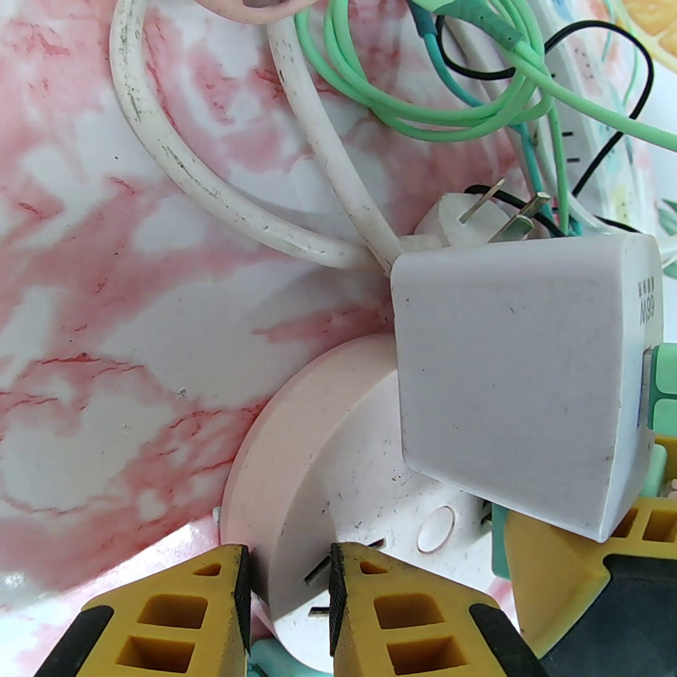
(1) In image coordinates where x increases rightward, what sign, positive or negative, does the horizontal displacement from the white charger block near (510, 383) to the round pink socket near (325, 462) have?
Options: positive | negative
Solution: negative
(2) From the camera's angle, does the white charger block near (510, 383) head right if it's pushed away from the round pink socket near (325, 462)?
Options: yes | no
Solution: yes
